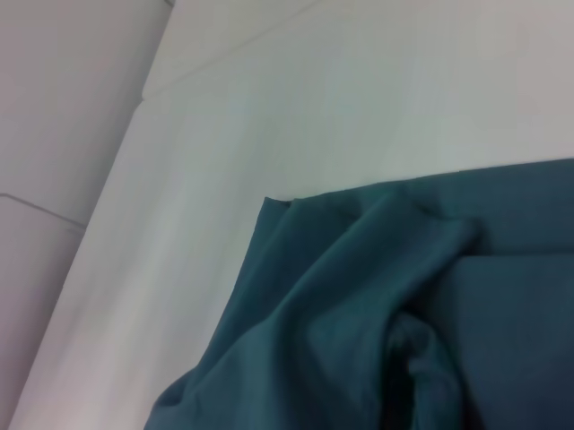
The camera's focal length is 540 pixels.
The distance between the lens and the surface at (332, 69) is 44.7 centimetres.
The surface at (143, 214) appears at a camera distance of 64.8 centimetres.
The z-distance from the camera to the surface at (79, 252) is 78.4 centimetres.
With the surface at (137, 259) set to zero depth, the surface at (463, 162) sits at -30.6 centimetres.
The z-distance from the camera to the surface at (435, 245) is 27.9 centimetres.
